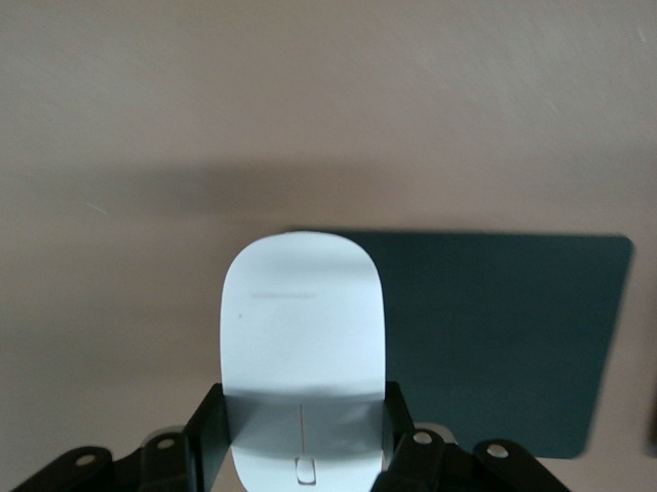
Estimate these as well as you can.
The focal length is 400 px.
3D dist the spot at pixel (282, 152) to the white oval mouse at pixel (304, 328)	120 millimetres.
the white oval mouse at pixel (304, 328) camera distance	148 millimetres.
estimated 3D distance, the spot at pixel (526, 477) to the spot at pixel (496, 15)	207 millimetres.
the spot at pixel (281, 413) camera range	152 millimetres.
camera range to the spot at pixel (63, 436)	312 millimetres.
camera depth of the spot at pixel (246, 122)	225 millimetres.
